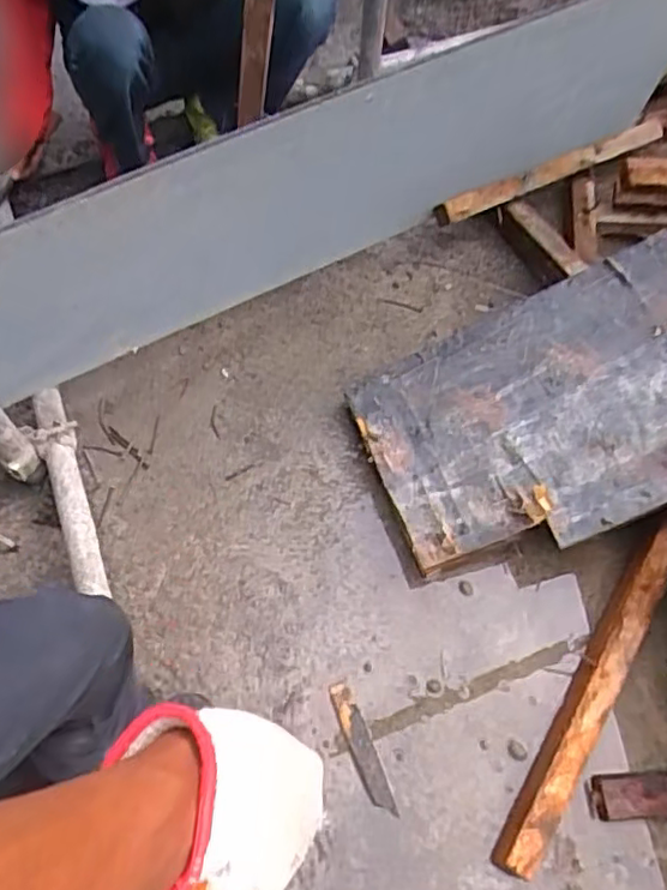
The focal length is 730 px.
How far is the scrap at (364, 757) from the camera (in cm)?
110.6
